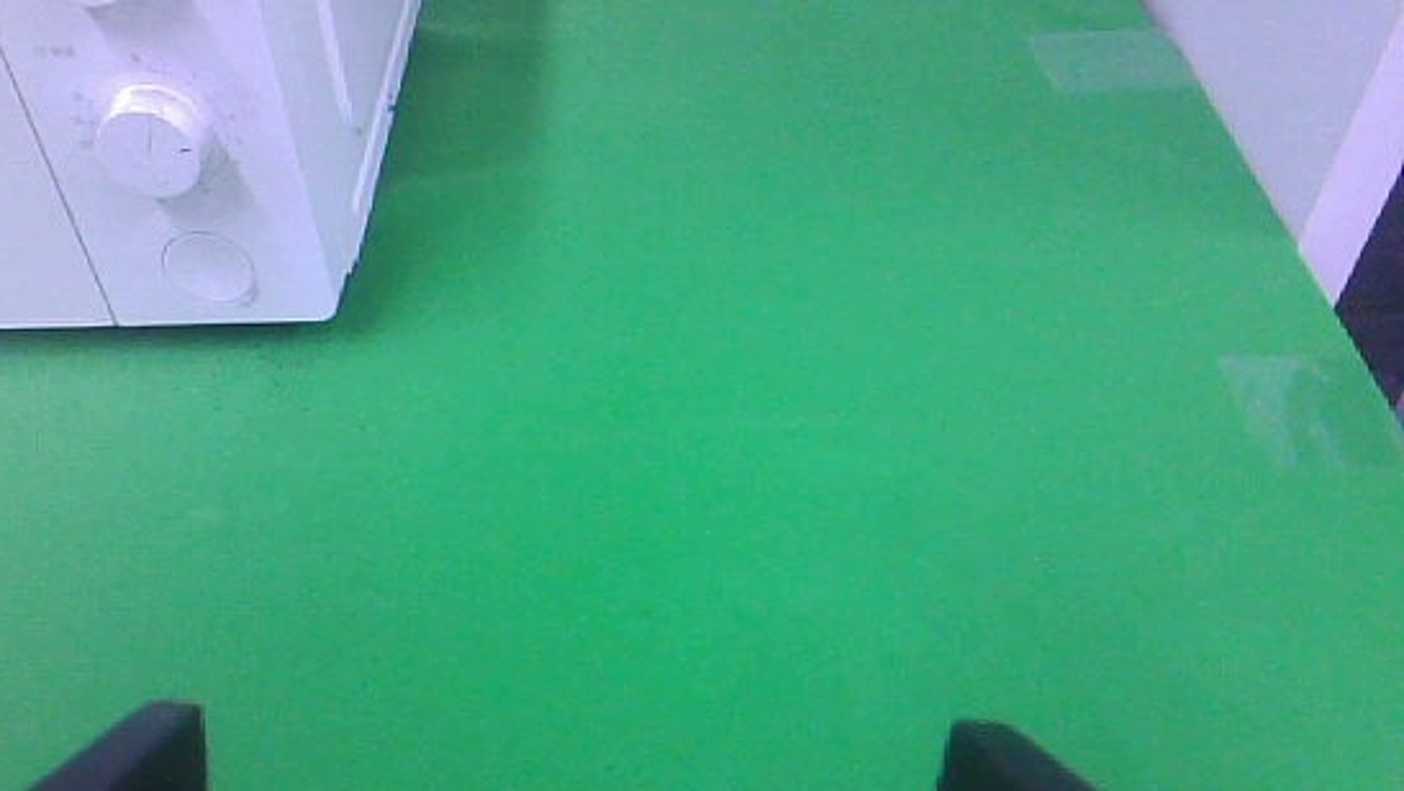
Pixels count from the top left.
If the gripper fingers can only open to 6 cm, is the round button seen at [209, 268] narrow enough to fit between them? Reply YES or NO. YES
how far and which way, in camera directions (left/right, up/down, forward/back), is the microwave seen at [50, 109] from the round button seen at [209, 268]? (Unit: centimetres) 3.8 cm to the left, then 4.6 cm up, then 5.6 cm back
